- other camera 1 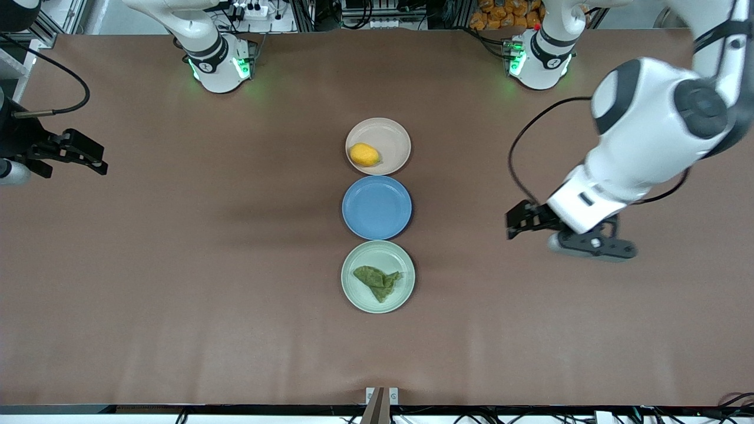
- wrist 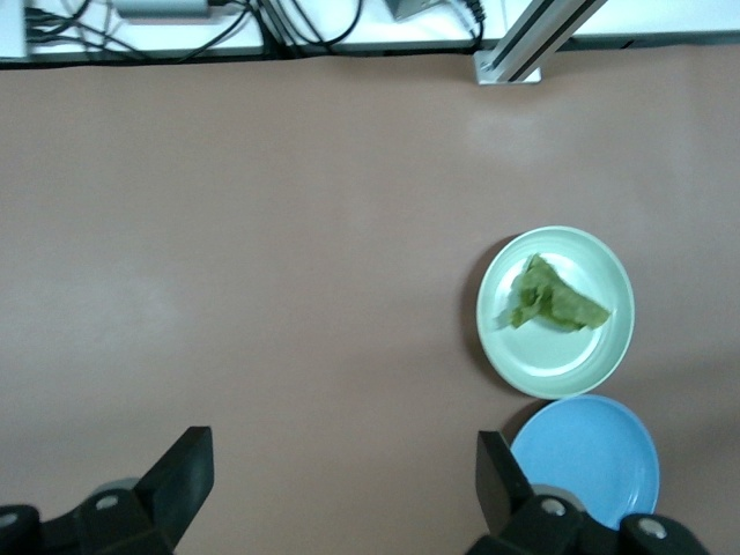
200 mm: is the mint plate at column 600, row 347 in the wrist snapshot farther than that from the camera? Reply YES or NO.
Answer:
YES
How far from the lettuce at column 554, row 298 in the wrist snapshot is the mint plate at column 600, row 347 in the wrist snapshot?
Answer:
97 mm
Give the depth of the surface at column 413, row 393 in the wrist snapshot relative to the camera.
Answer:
510 mm
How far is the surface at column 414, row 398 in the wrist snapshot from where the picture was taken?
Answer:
510 mm
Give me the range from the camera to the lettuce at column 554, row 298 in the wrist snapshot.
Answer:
501 mm
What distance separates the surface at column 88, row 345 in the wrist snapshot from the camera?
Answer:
456 mm
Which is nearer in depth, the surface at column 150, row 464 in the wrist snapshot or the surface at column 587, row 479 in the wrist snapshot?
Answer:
the surface at column 150, row 464 in the wrist snapshot
